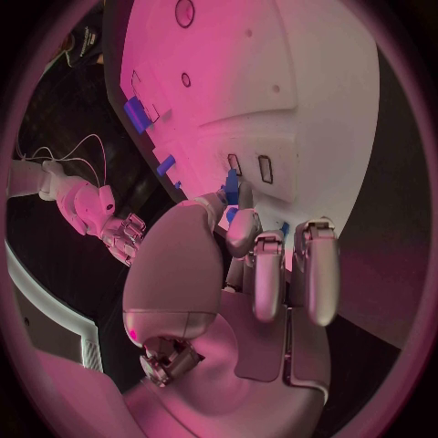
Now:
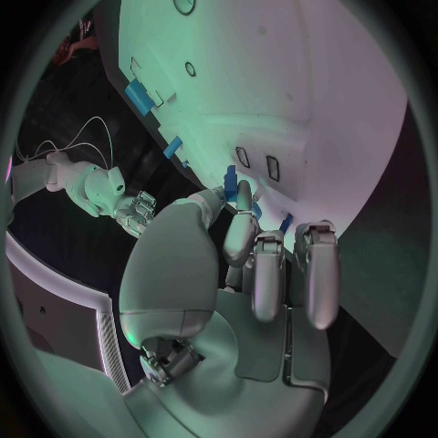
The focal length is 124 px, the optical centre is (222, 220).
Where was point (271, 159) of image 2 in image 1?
[263, 159]
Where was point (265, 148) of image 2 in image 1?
[256, 148]
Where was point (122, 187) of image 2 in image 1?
[112, 207]
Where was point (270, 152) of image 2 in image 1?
[262, 151]
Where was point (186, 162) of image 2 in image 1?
[178, 184]
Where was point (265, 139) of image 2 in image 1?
[257, 138]
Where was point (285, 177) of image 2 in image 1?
[278, 176]
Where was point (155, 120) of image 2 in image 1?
[150, 141]
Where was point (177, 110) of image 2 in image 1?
[171, 128]
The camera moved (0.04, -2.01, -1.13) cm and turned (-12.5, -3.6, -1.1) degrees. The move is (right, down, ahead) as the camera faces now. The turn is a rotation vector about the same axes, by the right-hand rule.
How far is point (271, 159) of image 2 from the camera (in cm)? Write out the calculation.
Same point in image 1: (263, 159)
Lens distortion: too large to triangulate
Estimated depth ≈ 9.7 cm
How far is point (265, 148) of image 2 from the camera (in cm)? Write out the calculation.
Same point in image 1: (256, 148)
Lens distortion: too large to triangulate
Estimated depth ≈ 9.4 cm
